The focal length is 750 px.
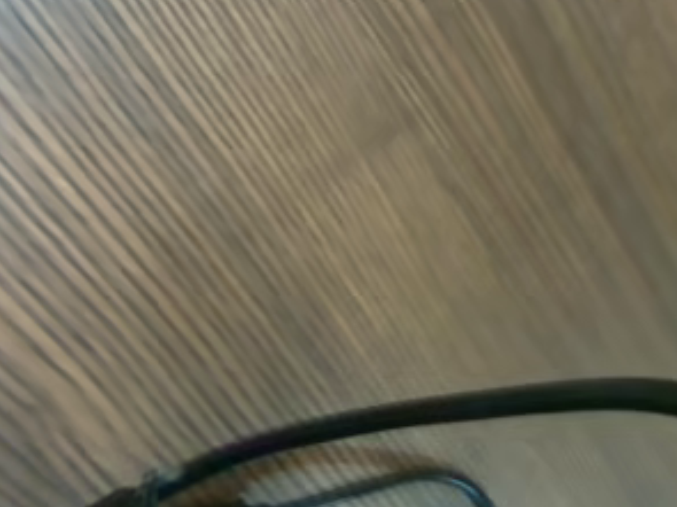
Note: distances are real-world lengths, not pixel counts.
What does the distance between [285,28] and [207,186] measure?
0.120ft

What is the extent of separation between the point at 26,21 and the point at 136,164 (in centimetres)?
3.0

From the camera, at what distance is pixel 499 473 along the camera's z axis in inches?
7.67

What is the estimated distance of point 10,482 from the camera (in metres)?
0.145

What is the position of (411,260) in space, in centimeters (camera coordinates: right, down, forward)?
(1.8, 0.2, 17.6)

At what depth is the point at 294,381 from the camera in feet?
0.548

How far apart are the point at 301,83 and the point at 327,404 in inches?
2.80

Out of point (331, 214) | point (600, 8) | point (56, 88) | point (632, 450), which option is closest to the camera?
point (56, 88)

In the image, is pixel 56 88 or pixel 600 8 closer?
pixel 56 88

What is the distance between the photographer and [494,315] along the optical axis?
18.8cm

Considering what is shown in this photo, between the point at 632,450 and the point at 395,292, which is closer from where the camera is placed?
the point at 395,292

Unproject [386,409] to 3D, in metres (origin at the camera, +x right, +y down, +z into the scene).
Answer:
(0.012, 0.037, 0.177)

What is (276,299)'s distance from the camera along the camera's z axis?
163 millimetres

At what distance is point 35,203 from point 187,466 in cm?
6.0

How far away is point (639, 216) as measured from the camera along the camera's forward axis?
20.7 centimetres

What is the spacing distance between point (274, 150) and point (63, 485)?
7.7 centimetres

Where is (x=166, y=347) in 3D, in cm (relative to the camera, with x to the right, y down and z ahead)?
(-3.3, 1.9, 15.4)

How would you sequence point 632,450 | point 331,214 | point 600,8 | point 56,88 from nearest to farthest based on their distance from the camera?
point 56,88 → point 331,214 → point 600,8 → point 632,450

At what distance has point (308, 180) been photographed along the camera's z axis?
0.163 meters

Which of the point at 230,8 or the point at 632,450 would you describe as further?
the point at 632,450

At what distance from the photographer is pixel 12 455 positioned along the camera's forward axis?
5.70 inches

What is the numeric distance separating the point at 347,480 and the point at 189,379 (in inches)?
1.81

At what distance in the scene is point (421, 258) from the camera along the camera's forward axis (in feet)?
0.581
